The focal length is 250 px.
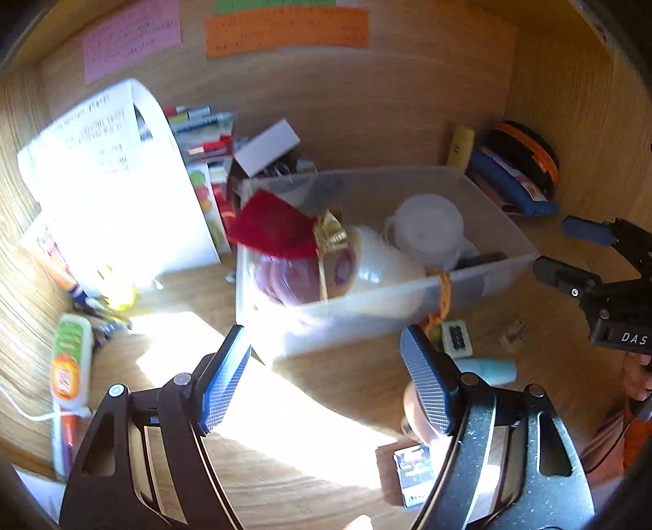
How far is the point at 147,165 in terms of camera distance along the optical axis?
6.23 inches

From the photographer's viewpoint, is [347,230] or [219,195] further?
[219,195]

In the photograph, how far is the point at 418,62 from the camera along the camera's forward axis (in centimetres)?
26.2

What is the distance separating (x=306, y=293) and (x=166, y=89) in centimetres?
30.0

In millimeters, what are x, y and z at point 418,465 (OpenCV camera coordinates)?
(65, 141, 123)

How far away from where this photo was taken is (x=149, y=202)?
185 millimetres

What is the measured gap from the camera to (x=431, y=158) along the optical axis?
399mm

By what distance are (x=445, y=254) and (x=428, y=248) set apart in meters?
0.016

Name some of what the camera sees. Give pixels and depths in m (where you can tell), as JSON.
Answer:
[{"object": "red pouch", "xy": [272, 224], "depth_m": 0.189}, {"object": "clear plastic bin", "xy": [408, 297]}, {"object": "white sheet", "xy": [114, 184]}, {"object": "white round puff", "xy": [428, 224], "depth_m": 0.201}, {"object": "light blue tube", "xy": [484, 371], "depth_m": 0.162}, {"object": "small white tile", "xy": [456, 336], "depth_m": 0.184}]

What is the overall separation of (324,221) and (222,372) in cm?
14.8

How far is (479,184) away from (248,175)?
0.385 m

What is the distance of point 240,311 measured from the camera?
0.441 feet

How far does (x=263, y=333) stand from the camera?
0.148 metres

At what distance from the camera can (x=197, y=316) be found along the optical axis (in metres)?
0.217

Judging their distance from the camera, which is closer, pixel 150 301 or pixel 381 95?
pixel 150 301

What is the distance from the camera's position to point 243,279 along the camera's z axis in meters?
0.149

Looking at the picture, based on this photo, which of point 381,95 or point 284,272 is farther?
point 381,95

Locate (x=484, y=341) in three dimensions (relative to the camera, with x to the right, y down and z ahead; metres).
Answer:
(0.150, 0.073, 0.194)
